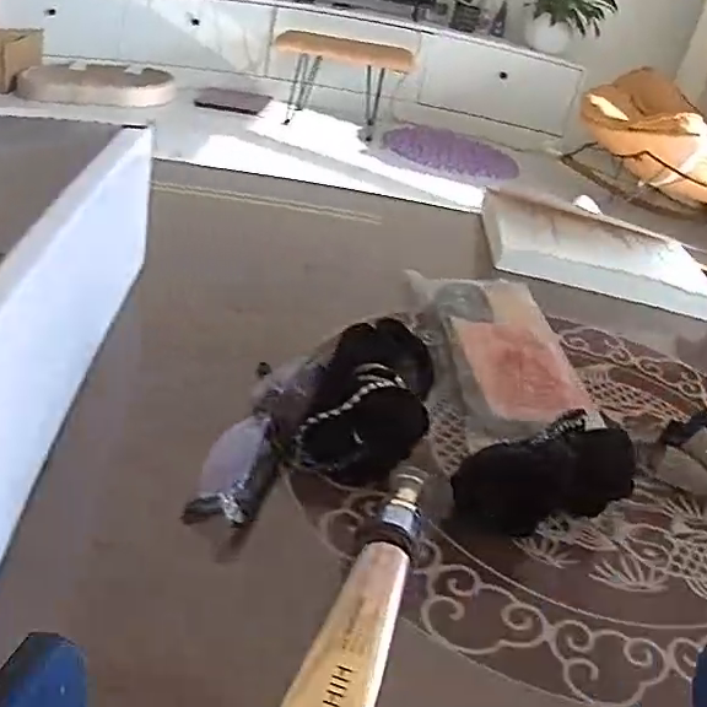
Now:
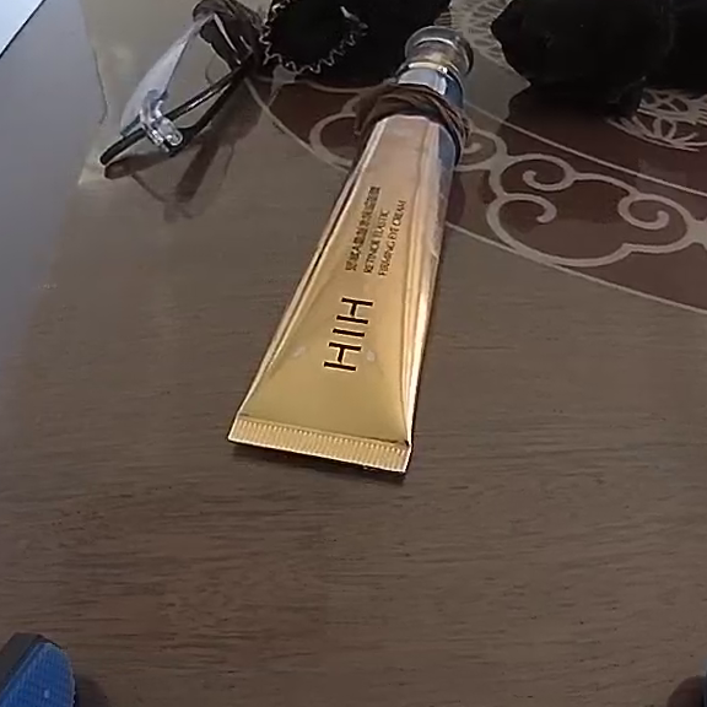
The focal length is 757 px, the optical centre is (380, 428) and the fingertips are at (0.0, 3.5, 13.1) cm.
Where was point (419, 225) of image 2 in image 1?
[384, 626]
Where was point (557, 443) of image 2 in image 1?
out of view
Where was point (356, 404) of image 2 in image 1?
out of view
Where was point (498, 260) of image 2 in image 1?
[423, 644]
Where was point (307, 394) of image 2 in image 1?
out of view
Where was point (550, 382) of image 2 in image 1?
out of view
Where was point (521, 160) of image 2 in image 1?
[449, 569]
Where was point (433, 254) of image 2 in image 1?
[388, 641]
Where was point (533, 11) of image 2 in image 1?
[476, 470]
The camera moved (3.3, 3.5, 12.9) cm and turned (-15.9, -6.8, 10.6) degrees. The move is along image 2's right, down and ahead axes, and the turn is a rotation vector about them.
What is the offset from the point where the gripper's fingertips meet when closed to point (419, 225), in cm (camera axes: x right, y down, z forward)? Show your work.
Same point in image 1: (384, 626)
Lens distortion: too large to triangulate
Estimated depth: about 15.9 cm
Right of the camera = (x - centre x) * depth / focal length = (419 - 380) * 15.9 / 757 = 0.8 cm
Down from the camera = (y - centre y) * depth / focal length = (225 - 428) * 15.9 / 757 = -4.3 cm
Offset = (right, down, depth) - fingertips = (0.8, -4.3, 15.9) - (0.0, 3.5, 13.1) = (0.8, -7.8, 2.8) cm
Between the fingers? no
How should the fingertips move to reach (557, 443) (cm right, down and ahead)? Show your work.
Same point in image 1: out of view, so can't triangulate
Estimated depth: about 14.2 cm
Right of the camera = (x - centre x) * depth / focal length = (557 - 380) * 14.2 / 757 = 3.3 cm
Down from the camera = (y - centre y) * depth / focal length = (443 - 428) * 14.2 / 757 = 0.3 cm
Offset = (right, down, depth) - fingertips = (3.3, 0.3, 14.2) - (0.0, 3.5, 13.1) = (3.3, -3.2, 1.1) cm
Between the fingers? no
